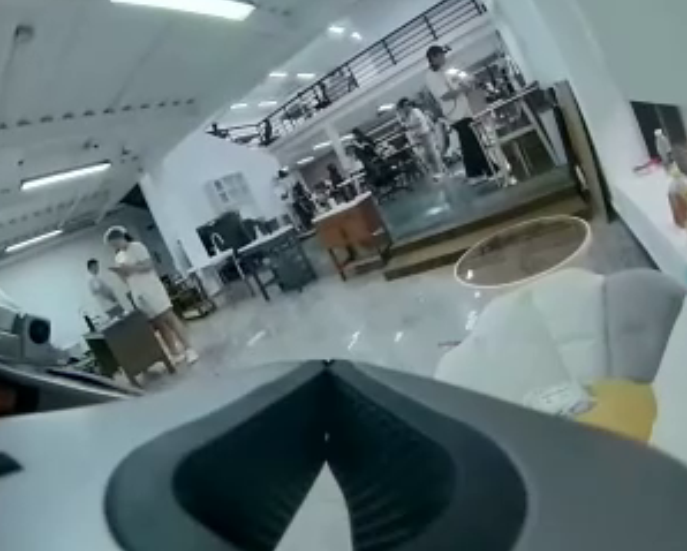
Which one is farther, camera-wise: point (602, 10) or point (187, 247)? point (187, 247)
What's the distance between the point at (572, 344) and point (111, 51)? 3.61 m
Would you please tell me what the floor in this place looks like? The floor is pale grey and shiny, with light reflecting off it.
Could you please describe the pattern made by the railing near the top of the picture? The railing is made of dark horizontal bars with upright posts.
Find the distance between point (130, 360) and the camera. 3.17 m
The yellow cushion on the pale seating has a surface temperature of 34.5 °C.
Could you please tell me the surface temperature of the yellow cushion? The surface temperature of the yellow cushion is 34.5 °C.
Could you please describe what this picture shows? A tilted view of a bright, open indoor workspace shows several people standing near tables, a raised platform, a railing above, pale cushioned seating on the right, and dark gripper parts in the foreground.
How far from the camera would you say the point at (572, 344) is? 1.02 m
